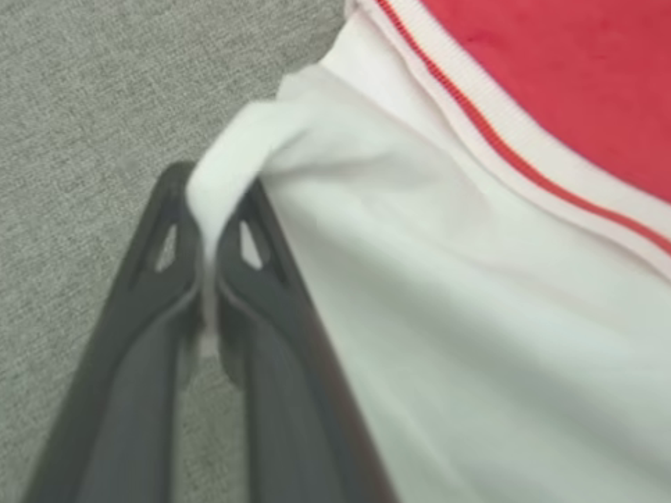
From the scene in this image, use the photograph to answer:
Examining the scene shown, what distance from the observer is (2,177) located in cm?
16.5

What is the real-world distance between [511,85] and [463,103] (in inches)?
0.52

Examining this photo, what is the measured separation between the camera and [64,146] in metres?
0.168

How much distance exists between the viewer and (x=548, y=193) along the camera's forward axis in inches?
6.23

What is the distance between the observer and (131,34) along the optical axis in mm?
175

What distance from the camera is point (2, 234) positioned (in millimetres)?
162

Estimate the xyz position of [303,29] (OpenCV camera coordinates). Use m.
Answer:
(-0.008, -0.059, 0.176)

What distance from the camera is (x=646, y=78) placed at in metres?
0.172

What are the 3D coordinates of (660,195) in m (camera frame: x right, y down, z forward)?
(0.068, -0.013, 0.162)

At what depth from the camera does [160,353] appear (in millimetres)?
74

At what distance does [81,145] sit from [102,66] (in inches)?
0.93

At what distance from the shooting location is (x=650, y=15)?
0.578ft

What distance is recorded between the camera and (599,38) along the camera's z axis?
173 mm

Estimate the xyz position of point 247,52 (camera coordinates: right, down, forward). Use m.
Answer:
(-0.022, -0.053, 0.174)
